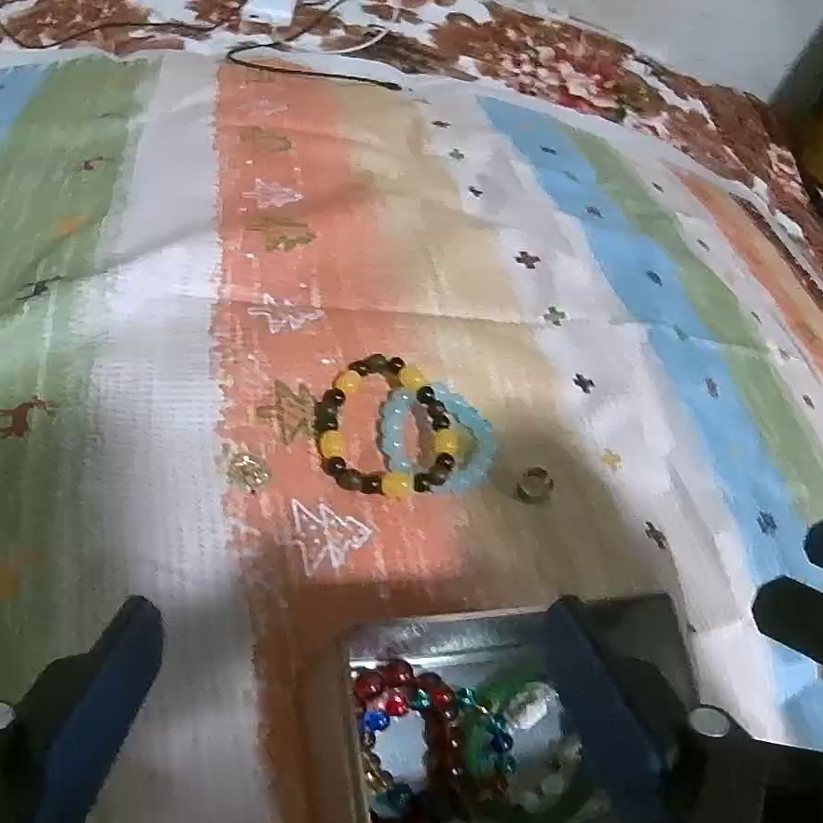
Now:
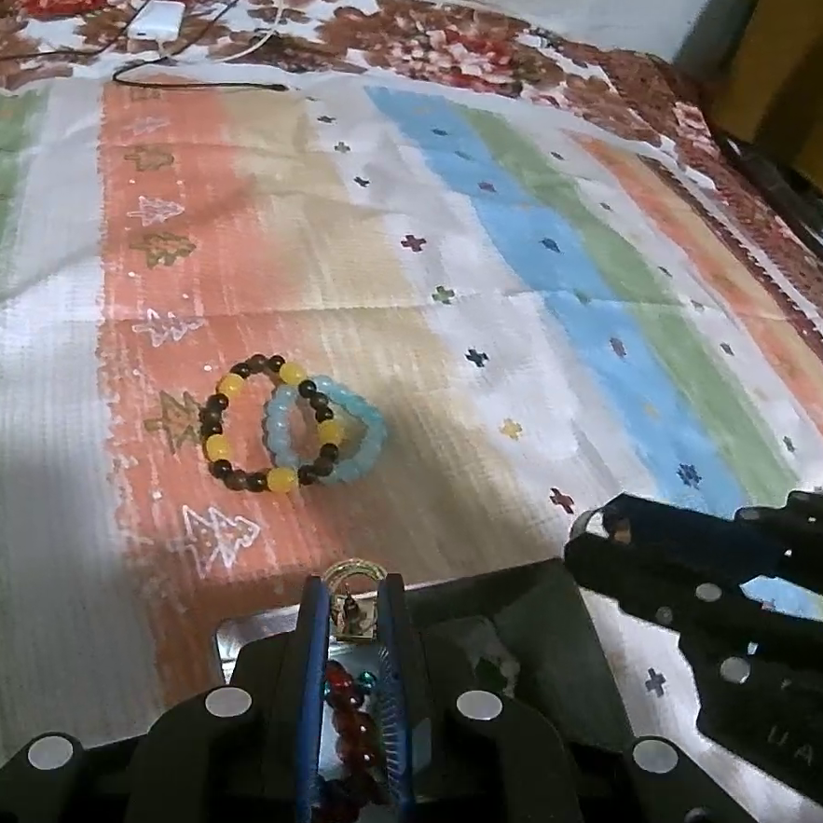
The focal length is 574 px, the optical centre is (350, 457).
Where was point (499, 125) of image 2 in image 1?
[603, 149]
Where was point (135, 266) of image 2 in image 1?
[253, 247]
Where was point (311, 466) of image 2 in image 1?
[426, 474]
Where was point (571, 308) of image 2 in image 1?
[671, 344]
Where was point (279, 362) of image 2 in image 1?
[398, 364]
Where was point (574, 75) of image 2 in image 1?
[675, 107]
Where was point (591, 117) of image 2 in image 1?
[689, 152]
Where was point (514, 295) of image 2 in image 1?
[620, 324]
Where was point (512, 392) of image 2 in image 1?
[613, 422]
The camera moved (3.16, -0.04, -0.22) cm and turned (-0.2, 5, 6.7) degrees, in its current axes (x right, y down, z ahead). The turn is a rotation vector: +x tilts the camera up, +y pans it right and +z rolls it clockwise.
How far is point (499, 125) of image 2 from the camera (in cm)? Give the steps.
In image 1: (603, 149)
Lens distortion: too large to triangulate
Estimated depth ≈ 65.1 cm
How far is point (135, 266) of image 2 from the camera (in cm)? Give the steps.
In image 1: (253, 247)
Lens distortion: too large to triangulate
Estimated depth ≈ 32.8 cm
